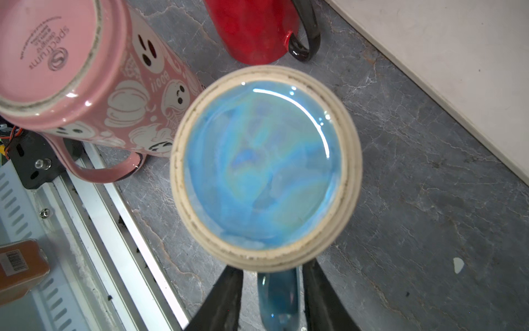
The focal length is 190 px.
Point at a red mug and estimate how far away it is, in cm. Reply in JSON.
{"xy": [252, 29], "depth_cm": 16.2}
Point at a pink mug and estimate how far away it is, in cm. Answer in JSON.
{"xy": [71, 71], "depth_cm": 8.9}
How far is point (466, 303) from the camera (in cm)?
15.7
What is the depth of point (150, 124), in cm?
12.5
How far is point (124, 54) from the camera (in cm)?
9.3
